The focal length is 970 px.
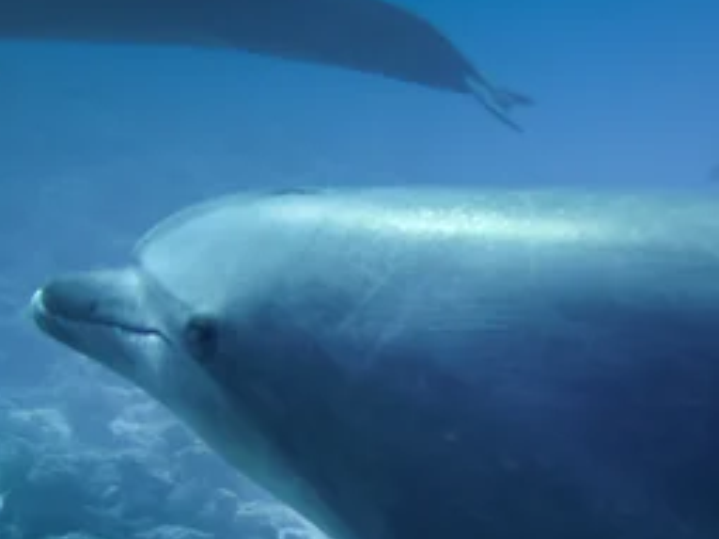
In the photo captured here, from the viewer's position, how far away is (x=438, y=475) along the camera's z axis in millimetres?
2405

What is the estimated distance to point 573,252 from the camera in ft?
8.26

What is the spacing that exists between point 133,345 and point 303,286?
770 mm

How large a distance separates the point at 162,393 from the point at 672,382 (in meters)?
1.82

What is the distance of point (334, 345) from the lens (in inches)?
106

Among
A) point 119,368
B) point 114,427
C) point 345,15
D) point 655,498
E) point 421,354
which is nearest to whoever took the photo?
point 655,498

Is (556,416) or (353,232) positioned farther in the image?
(353,232)

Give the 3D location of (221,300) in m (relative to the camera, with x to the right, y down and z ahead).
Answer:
(-0.41, 0.10, 2.99)

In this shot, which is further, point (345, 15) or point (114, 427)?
point (114, 427)

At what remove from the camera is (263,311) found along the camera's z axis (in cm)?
287

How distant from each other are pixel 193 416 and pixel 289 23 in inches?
293

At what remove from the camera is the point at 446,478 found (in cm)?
239

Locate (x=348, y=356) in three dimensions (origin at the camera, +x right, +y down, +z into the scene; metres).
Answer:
(-0.03, 0.24, 2.65)

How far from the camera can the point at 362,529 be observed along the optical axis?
8.63 ft

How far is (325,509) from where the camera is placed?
2.81 metres

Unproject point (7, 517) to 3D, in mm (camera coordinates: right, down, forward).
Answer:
(-3845, 2752, 10846)

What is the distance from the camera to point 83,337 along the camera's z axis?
3.47 metres

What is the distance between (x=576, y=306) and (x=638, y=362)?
9.3 inches

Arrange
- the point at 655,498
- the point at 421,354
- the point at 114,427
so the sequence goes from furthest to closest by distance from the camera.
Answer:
1. the point at 114,427
2. the point at 421,354
3. the point at 655,498

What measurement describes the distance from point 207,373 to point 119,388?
14.8 meters

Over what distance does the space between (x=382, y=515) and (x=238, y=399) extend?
2.04 feet

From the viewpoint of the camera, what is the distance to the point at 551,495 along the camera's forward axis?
7.36ft

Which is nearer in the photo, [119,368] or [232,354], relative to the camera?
[232,354]
